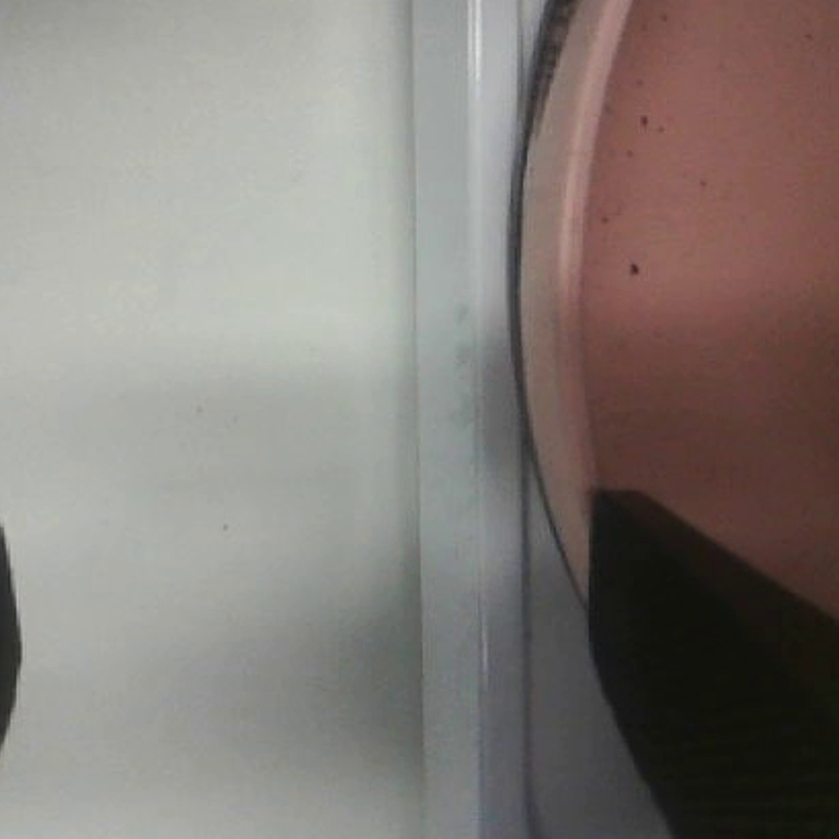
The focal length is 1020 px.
Prompt: Estimate how much forward motion is left before the fingertips draw even with the pink plate seen at column 741, row 226. Reply in plain English.
Response: Approx. 55 millimetres.

Prompt: To center the gripper on the pink plate seen at column 741, row 226, go left or right? Reply in plain English.
Response: Right, I think.

Prompt: How much up or down, in tool terms, separates the jaws' aim from the pink plate seen at column 741, row 226? Reply in plain English.
Response: Target offset 26 millimetres up.

